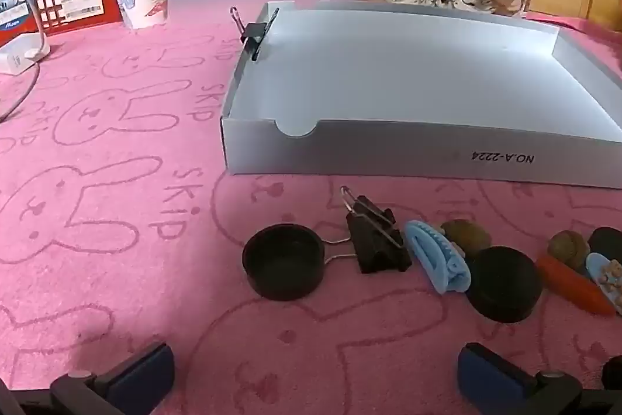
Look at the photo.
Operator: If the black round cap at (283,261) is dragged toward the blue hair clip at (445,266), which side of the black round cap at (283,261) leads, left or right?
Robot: right
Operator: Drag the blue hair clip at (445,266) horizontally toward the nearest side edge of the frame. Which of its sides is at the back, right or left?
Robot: left
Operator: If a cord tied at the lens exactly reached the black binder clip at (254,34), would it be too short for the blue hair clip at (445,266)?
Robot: no
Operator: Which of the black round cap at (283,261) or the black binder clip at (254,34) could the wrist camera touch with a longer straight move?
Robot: the black binder clip
